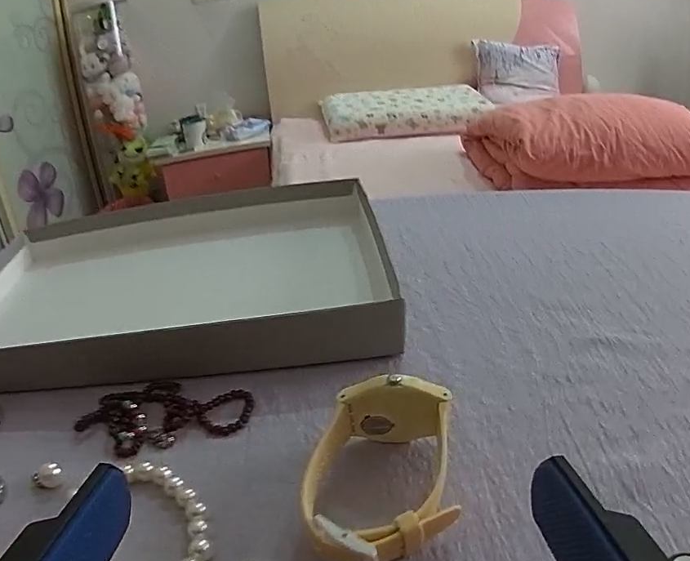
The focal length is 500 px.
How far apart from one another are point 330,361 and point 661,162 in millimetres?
1173

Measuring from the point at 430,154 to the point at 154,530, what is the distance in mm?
1531

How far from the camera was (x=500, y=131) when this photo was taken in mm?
1229

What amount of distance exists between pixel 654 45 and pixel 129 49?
100.93 inches

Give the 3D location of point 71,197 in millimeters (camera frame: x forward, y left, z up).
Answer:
(1851, 1125, 365)

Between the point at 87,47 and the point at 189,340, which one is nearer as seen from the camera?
the point at 189,340

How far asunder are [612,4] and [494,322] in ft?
8.356

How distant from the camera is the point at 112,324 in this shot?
12.06 inches

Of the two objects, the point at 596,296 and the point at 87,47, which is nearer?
the point at 596,296

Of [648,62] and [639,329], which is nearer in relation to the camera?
[639,329]

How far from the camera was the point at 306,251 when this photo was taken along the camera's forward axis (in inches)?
14.70

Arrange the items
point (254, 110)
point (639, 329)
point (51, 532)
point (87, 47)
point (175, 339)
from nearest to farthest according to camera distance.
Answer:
point (51, 532)
point (175, 339)
point (639, 329)
point (87, 47)
point (254, 110)

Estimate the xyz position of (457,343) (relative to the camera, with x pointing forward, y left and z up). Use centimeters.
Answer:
(26.7, -6.1, -3.3)

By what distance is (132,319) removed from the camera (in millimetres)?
308

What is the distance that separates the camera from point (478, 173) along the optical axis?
1414mm

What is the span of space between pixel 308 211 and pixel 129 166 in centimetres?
178.5

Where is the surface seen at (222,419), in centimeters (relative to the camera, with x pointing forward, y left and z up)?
(22.7, 5.8, -6.5)

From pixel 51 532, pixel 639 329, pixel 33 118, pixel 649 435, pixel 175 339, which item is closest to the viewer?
pixel 51 532

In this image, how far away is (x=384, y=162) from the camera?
152.9 centimetres

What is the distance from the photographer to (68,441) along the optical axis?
0.713ft

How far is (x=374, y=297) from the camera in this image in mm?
306

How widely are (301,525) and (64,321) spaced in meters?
0.239

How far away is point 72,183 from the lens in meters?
1.869
